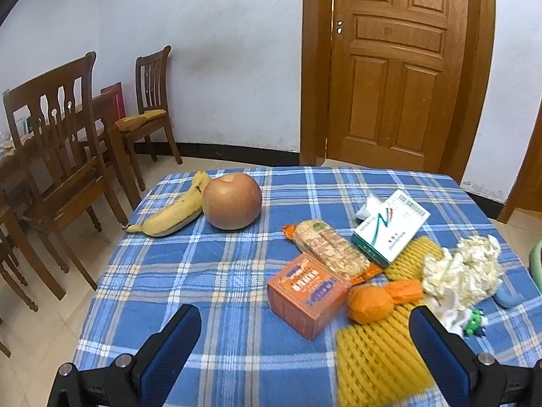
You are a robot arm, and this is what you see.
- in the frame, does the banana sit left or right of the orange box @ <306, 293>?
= left
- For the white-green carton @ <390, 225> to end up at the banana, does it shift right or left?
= left
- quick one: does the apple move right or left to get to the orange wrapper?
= right
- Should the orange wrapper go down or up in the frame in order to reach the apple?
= up
